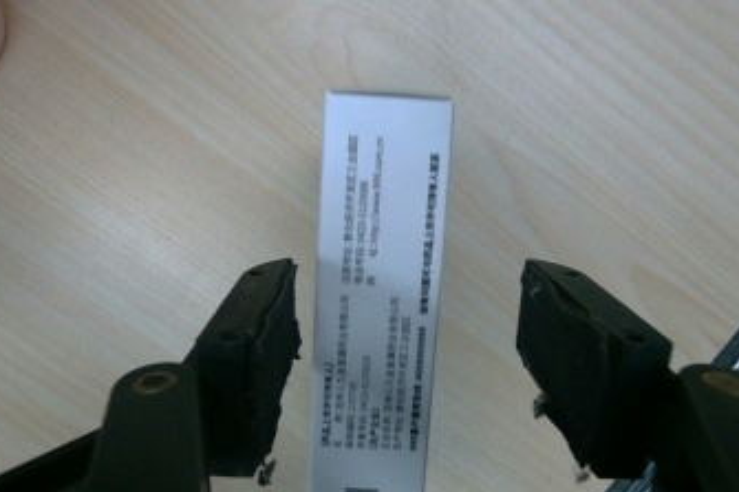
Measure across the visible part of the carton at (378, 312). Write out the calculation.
Actual span ≈ 2.7 cm
Opposite edges: (316, 309), (437, 316)
Span in the image = √((437 − 316)² + (316 − 309)²) = 121 px
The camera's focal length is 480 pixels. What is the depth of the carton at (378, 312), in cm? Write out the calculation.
Distance from the camera = focal length × actual span / span in the image = 480 × 2.7 / 121 = 10.7 cm
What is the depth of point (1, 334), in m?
0.199
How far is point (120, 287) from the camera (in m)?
0.199
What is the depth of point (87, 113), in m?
0.188
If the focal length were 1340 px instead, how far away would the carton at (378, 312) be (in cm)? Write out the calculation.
Distance from the camera = focal length × actual span / span in the image = 1340 × 2.7 / 121 = 29.9 cm
